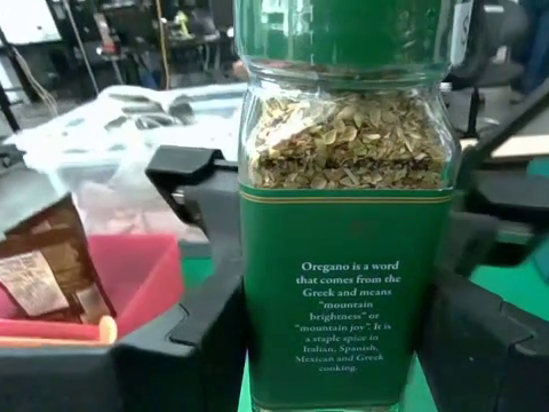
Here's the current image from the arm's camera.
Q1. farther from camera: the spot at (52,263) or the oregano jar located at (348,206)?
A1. Looks like the spot at (52,263).

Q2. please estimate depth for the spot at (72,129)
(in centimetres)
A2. Around 46.8 centimetres.

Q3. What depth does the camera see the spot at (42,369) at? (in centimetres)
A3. Somewhere near 3.6 centimetres.

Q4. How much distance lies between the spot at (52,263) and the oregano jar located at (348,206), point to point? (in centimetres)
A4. Estimated: 35.2 centimetres.

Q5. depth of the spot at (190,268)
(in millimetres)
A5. It's 477 millimetres away.

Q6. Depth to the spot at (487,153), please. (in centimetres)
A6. That's 53.2 centimetres.

